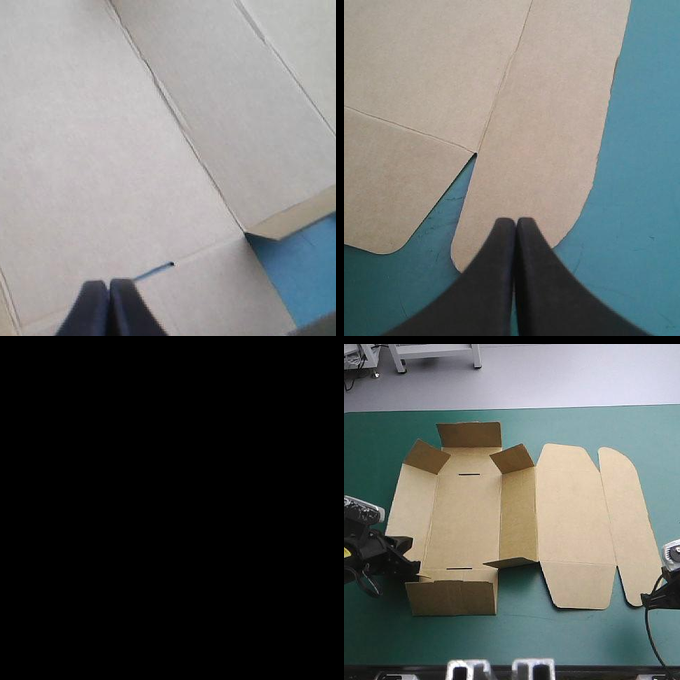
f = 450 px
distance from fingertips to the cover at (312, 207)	0.25 meters.
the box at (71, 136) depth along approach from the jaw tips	0.25 meters.
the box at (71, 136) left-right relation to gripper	Left.
